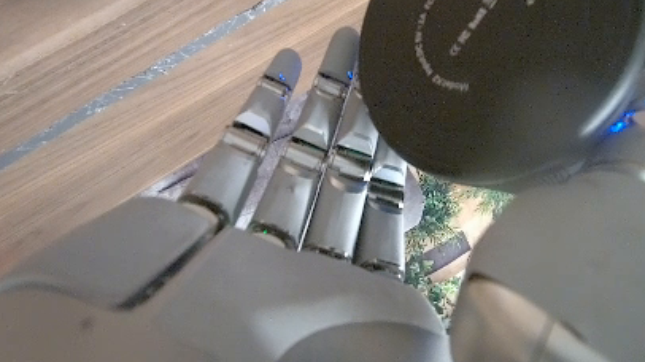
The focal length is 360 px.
Work out which of the spot at (266,100) and the spot at (602,142) is closer to the camera. the spot at (602,142)
Estimate depth: the spot at (72,165). Give it in centimeters. 39.2 centimeters
how far is the spot at (64,0) from the spot at (62,227) in real life
Give it in centimeters. 40.7 centimeters
Quick one: depth of the spot at (92,146) in centimeters? 38.0 centimeters
Can you estimate how far the spot at (186,251) is from the spot at (266,100) in centimeters? 6.6 centimeters
Find the depth of the spot at (186,251). Give it in centimeters. 7.1 centimeters
